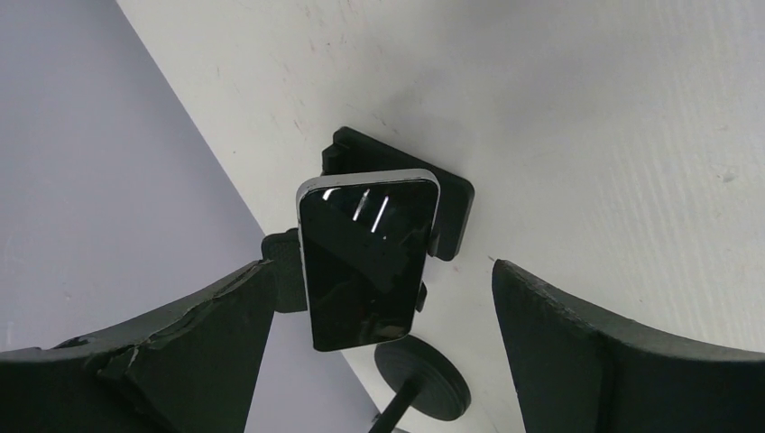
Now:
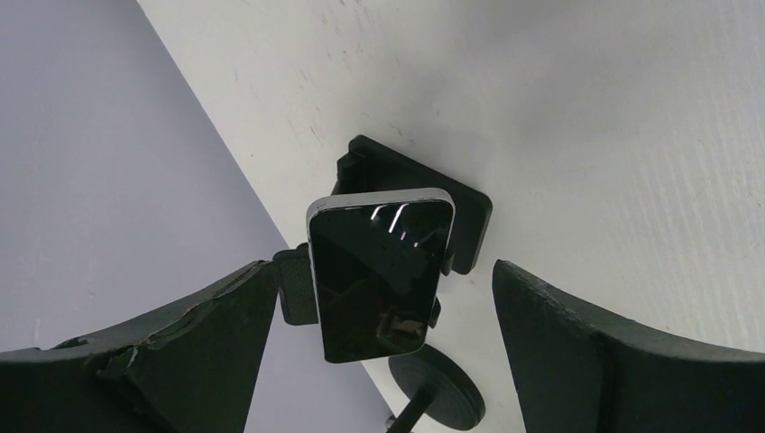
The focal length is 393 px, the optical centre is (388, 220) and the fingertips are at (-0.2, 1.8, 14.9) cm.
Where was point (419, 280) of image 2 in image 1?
[401, 277]
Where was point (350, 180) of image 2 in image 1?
[335, 171]
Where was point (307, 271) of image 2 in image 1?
[296, 255]
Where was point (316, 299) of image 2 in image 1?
[305, 284]
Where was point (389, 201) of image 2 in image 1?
[377, 181]
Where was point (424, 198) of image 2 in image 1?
[410, 177]
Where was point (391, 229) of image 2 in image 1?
[376, 221]
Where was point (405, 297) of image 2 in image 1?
[388, 294]
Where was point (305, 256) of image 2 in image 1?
[294, 239]
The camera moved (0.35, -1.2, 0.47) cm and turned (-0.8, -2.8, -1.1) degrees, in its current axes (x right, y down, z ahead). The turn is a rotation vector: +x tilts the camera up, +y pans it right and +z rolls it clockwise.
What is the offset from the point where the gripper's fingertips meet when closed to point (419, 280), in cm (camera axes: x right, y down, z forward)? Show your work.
In image 1: (401, 277)
Lens distortion: small
Without the rotation = (401, 277) rotated by (0.8, 2.8, 1.1) degrees = (419, 272)
Disparity in y = 272 - 280 = -8 px, too small to triangulate
Depth by eye ≈ 22.4 cm
Right of the camera = (x - centre x) · depth / focal length = (419 - 388) · 22.4 / 393 = 1.8 cm
Down from the camera = (y - centre y) · depth / focal length = (280 - 220) · 22.4 / 393 = 3.4 cm
Offset = (right, down, depth) - fingertips = (1.8, 3.4, 22.4) - (-0.2, 1.8, 14.9) = (2.0, 1.6, 7.5) cm
Would the fingertips close on that exact spot? no
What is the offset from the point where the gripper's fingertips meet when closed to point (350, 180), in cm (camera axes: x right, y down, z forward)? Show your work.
In image 1: (335, 171)
Lens distortion: small
Without the rotation = (335, 171) rotated by (0.8, 2.8, 1.1) degrees = (355, 165)
Disparity in y = 165 - 180 = -15 px
Pixels from centre = 165 - 220 = -55 px
Depth = (focal length · move down - pixels from centre · move ahead) / disparity = (393 · (-1.2) - (-55) · 0.47) / (-15) = (-471.6 - (-25.85)) / (-15) = -445.75 / (-15) = 29.7 cm
Right of the camera = (x - centre x) · depth / focal length = (350 - 388) · 29.7 / 393 = -2.9 cm
Down from the camera = (y - centre y) · depth / focal length = (180 - 220) · 29.7 / 393 = -3.0 cm
Offset = (right, down, depth) - fingertips = (-2.9, -3.0, 29.7) - (-0.2, 1.8, 14.9) = (-2.7, -4.8, 14.8) cm
Would the fingertips close on that exact spot? no
